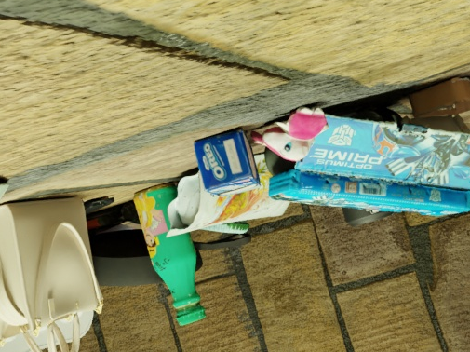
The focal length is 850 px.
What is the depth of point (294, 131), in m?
0.897
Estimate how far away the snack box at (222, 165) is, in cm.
100.0
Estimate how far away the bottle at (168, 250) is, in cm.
128.6
